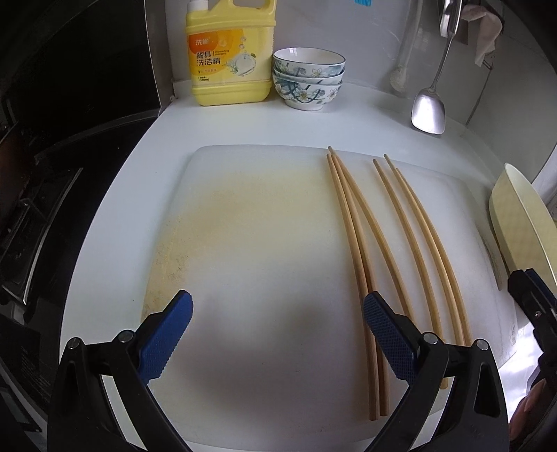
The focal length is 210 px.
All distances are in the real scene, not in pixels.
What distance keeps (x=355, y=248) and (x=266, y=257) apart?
0.07 meters

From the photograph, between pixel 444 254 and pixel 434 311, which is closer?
pixel 434 311

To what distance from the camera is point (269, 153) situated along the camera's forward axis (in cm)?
21.5

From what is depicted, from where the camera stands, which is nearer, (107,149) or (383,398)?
(383,398)

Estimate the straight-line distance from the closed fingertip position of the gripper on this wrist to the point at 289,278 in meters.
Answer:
0.01

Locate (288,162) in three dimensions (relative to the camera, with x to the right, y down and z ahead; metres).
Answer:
(0.010, -0.071, 0.209)

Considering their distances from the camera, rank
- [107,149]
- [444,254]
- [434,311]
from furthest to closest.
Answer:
1. [107,149]
2. [444,254]
3. [434,311]

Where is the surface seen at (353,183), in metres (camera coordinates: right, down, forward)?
(0.072, -0.046, 0.191)

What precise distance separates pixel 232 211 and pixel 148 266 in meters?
0.09

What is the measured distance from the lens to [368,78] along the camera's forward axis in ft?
1.07

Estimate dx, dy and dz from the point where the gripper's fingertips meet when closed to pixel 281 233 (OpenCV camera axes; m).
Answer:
(0.003, -0.034, 0.031)

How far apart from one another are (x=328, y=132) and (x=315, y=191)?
141 millimetres

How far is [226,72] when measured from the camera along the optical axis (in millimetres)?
257

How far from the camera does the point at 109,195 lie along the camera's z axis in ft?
0.63

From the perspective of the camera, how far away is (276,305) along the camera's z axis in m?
0.13

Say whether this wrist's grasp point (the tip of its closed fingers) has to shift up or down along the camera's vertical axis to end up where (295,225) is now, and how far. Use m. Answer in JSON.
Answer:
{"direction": "up", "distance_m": 0.040}

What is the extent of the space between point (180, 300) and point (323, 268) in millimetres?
96

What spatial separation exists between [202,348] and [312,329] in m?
0.07

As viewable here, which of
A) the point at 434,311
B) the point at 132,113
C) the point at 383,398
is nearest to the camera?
the point at 383,398

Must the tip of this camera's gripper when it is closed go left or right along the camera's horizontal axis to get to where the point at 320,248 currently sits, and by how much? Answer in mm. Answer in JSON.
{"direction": "right", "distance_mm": 31}

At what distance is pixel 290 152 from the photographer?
218mm

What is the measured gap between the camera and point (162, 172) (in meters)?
0.21

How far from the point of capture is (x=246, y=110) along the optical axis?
30.2 centimetres

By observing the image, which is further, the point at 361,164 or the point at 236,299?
the point at 361,164

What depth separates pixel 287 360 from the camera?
0.11 m

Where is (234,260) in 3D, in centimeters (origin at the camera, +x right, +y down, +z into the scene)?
(-3.1, 2.0, 14.7)

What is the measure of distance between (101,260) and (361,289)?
8.91 inches
